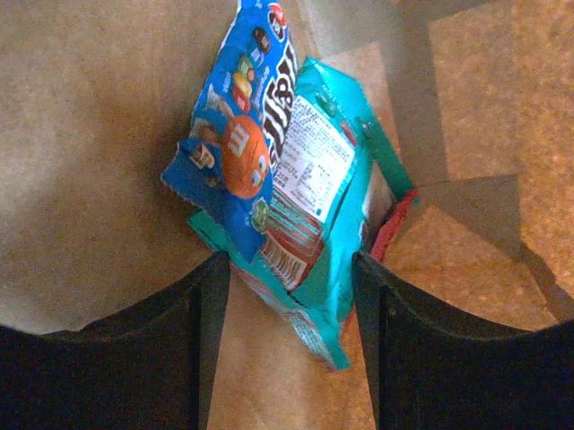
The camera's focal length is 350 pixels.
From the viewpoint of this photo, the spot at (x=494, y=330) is 66mm away.
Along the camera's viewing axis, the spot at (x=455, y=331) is 66mm out.
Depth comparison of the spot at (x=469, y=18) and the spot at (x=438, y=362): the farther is the spot at (x=469, y=18).
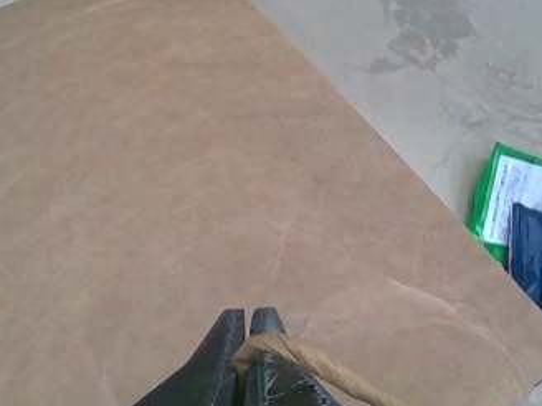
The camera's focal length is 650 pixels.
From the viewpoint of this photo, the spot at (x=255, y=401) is 89mm away.
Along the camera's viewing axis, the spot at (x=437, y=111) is 543mm out.
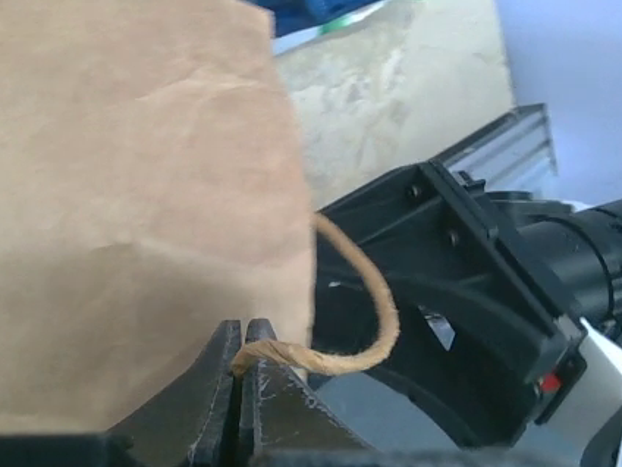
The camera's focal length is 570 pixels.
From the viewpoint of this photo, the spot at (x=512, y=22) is 736mm away.
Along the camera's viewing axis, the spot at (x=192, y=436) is 74mm out.
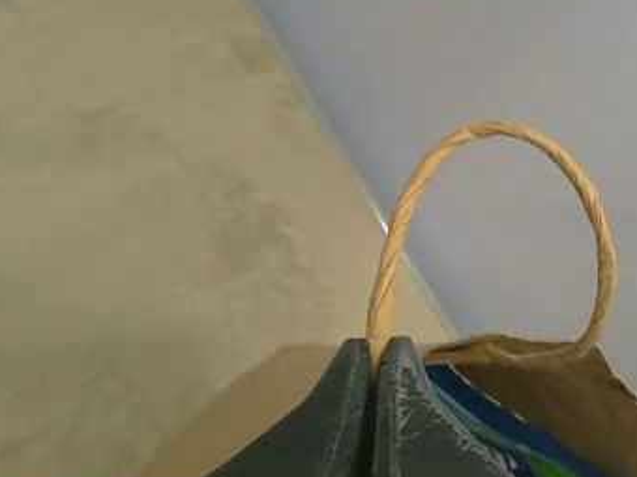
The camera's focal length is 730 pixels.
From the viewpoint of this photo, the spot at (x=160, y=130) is 596mm away.
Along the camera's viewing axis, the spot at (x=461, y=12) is 632mm out.
